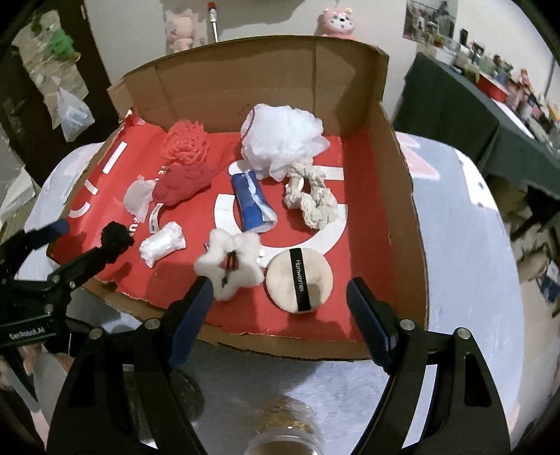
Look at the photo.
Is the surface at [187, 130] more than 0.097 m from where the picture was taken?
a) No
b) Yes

b) Yes

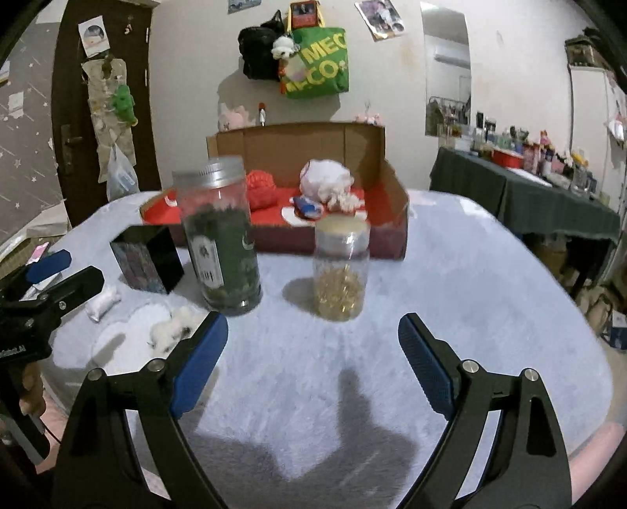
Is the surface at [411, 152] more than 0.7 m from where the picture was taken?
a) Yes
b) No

a) Yes

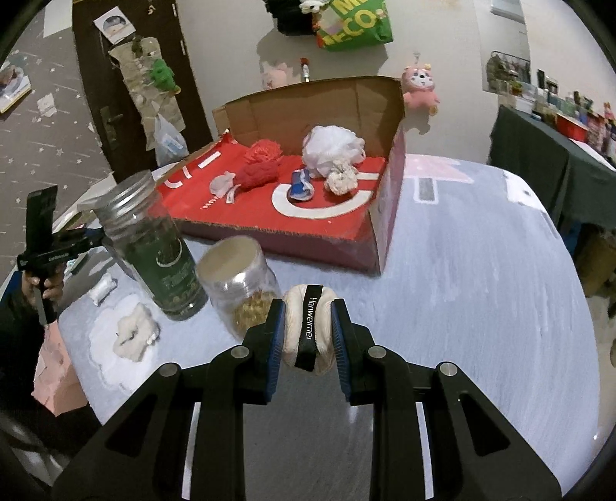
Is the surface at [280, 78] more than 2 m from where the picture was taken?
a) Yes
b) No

b) No

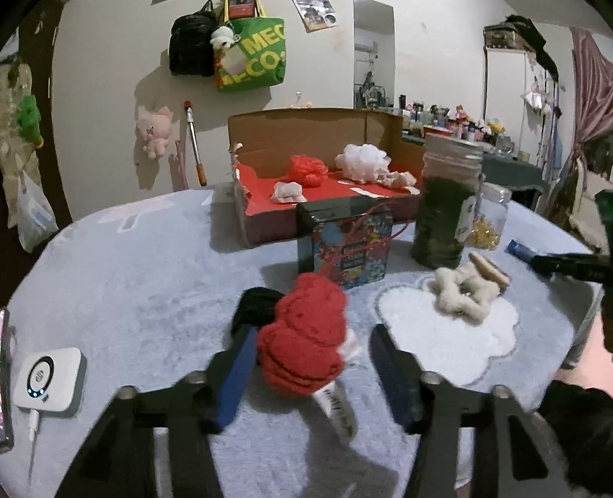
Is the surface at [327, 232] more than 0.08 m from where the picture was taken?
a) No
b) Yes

b) Yes

